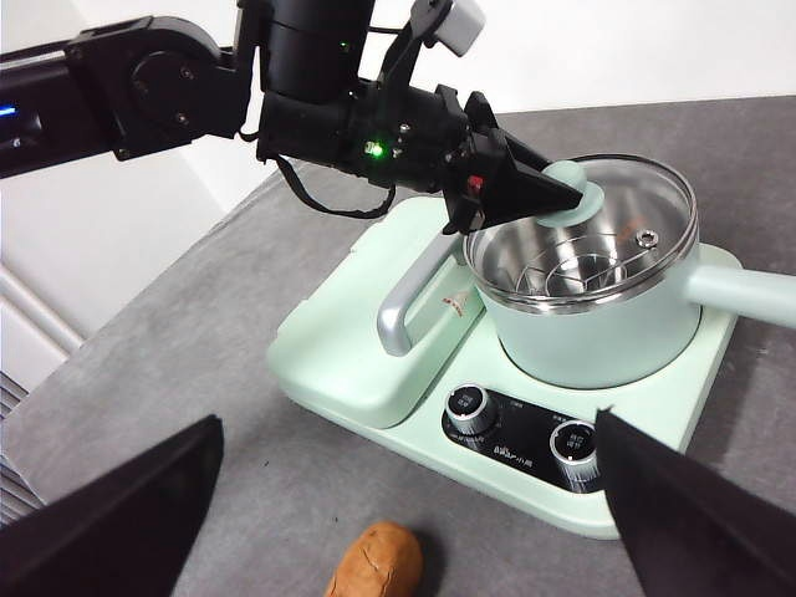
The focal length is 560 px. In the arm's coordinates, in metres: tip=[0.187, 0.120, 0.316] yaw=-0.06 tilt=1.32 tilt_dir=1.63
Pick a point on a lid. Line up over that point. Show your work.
Lid: at (510, 264)
Where the gripper would land: below the picture
Error right in the picture ≈ 0.015 m
Error up in the picture ≈ 0.264 m
Picture right, in the arm's axes = (cos(yaw), sin(yaw)) = (cos(-0.06), sin(-0.06)) = (0.998, -0.060)
Picture up, in the arm's axes = (-sin(yaw), cos(yaw)) = (0.060, 0.998)
Move = error right × picture right + error up × picture up = 0.015 × (0.998, -0.060) + 0.264 × (0.060, 0.998) = (0.031, 0.263) m
New position = tip + move = (0.187, 0.120) + (0.031, 0.263) = (0.218, 0.383) m
Distance to move = √(0.031² + 0.263²) = 0.265 m
Lined up before moving (within 0.02 m)? 0.265 ≥ 0.02, so no
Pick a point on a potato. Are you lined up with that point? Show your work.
Potato: at (379, 565)
Where the gripper would land: below the picture
Error right in the picture ≈ -0.126 m
Error up in the picture ≈ 0.111 m
Picture right, in the arm's axes = (cos(yaw), sin(yaw)) = (cos(-0.06), sin(-0.06)) = (0.998, -0.060)
Picture up, in the arm's axes = (-sin(yaw), cos(yaw)) = (0.060, 0.998)
Move = error right × picture right + error up × picture up = -0.126 × (0.998, -0.060) + 0.111 × (0.060, 0.998) = (-0.119, 0.118) m
New position = tip + move = (0.187, 0.120) + (-0.119, 0.118) = (0.068, 0.238) m
Distance to move = √((-0.119)² + 0.118²) = 0.168 m
Lined up (within 0.02 m)? 0.168 ≥ 0.02, so no
